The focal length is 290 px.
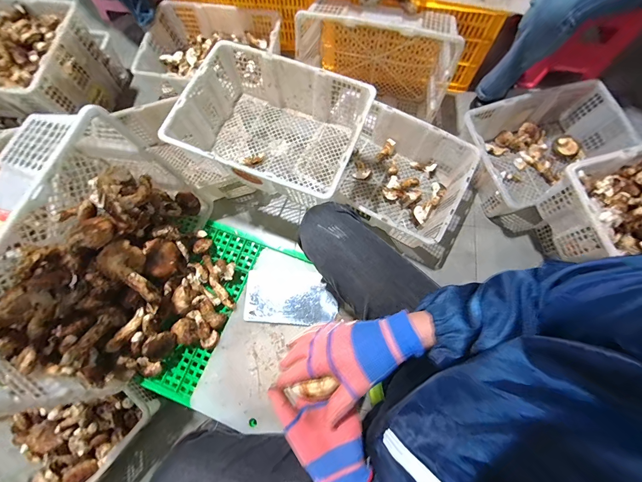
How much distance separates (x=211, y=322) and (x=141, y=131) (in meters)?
0.748

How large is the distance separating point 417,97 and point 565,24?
0.459 m

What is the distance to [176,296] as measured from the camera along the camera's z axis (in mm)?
643

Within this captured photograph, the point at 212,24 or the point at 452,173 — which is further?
the point at 212,24

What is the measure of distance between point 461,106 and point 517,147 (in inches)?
9.95

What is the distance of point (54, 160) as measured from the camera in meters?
0.434

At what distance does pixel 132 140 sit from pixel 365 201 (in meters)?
0.695

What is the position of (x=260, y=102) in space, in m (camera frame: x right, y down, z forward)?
(-0.197, -0.454, 0.955)

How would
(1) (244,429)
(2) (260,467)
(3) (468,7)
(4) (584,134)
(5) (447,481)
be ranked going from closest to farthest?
1. (5) (447,481)
2. (2) (260,467)
3. (1) (244,429)
4. (3) (468,7)
5. (4) (584,134)

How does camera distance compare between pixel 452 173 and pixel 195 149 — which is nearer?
pixel 195 149

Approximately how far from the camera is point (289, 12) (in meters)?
1.115

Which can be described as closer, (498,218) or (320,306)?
(320,306)

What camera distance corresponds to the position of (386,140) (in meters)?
1.048

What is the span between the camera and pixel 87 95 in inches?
38.63

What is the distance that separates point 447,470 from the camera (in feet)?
0.690

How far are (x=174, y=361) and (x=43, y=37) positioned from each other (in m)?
1.058

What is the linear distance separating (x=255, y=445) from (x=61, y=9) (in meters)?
1.340

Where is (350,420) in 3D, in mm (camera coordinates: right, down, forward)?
(34, 210, 342)

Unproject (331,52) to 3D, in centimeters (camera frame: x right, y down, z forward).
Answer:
(3.7, -68.3, 105.5)

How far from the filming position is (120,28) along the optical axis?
52.48 inches

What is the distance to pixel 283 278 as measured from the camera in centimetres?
69.8

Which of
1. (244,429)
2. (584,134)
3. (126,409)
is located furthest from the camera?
(584,134)

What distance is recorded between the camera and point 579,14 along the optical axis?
698 millimetres
